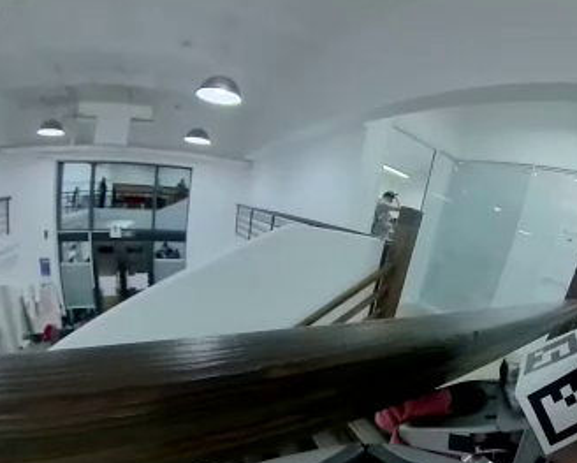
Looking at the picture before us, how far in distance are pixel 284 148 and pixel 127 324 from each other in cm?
445.4

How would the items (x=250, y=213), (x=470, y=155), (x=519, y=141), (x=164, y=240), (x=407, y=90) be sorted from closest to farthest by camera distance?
(x=407, y=90)
(x=519, y=141)
(x=470, y=155)
(x=250, y=213)
(x=164, y=240)

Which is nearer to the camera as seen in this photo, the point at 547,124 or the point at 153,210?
the point at 547,124

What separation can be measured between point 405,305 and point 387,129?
252.0cm

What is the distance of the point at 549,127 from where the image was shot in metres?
2.419

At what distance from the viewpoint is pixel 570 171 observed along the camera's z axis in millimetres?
2147

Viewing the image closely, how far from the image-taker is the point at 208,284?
1.683 meters

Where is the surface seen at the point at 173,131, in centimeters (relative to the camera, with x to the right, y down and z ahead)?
(-271.1, -240.1, 651.8)

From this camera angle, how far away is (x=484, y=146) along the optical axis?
327.2 cm

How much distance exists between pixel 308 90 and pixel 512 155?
2.931 m

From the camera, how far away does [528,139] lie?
267.8cm

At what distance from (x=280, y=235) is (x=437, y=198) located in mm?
3033

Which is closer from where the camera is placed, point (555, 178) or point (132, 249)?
point (555, 178)

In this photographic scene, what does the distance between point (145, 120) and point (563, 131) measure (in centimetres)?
719.4

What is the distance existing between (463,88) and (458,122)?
240.7cm

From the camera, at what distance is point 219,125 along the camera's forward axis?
21.869 feet

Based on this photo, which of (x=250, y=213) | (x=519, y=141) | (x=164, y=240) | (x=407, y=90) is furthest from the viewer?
(x=164, y=240)

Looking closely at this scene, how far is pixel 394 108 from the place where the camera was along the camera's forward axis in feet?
7.816

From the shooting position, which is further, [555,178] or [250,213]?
[250,213]

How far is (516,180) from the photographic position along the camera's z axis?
2.794 m

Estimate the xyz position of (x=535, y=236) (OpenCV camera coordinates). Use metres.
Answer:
(2.931, -0.152, 2.423)

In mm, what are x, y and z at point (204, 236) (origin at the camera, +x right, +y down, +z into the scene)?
(-2314, 93, 7727)

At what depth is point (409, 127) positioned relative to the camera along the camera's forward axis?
10.939 ft
